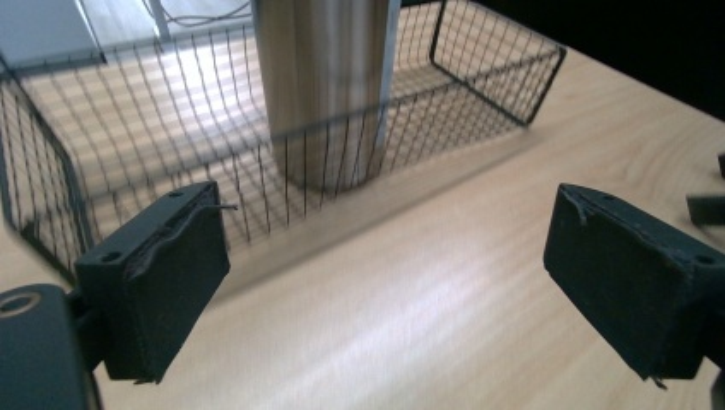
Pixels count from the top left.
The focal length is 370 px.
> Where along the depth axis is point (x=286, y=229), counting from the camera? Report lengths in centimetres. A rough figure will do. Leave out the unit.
25
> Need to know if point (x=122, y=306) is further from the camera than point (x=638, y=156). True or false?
false
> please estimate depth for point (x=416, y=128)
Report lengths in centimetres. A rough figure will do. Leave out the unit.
34
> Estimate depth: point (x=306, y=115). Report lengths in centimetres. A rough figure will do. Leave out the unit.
23
